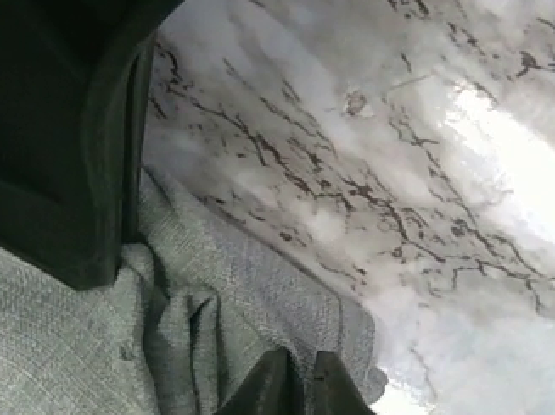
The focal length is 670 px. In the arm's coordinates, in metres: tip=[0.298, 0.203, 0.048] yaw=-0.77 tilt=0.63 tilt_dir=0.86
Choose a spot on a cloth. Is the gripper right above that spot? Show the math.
Cloth: pixel (77, 385)
Spot straight below the gripper: (306, 345)
Gap right in the picture ≈ -0.055 m
Gap up in the picture ≈ -0.008 m
Picture right, in the arm's axes = (cos(yaw), sin(yaw)) = (cos(-0.77), sin(-0.77)) = (0.718, -0.696)
Picture up, in the arm's axes = (-sin(yaw), cos(yaw)) = (0.696, 0.718)
Move = gap right × picture right + gap up × picture up = -0.055 × (0.718, -0.696) + (-0.008) × (0.696, 0.718) = (-0.045, 0.033) m
Goal = tip + move = (0.298, 0.203) + (-0.045, 0.033) = (0.253, 0.236) m
Length of the move = √((-0.045)² + 0.033²) = 0.056 m
Lined up (within 0.02 m)? 0.056 ≥ 0.02, so no
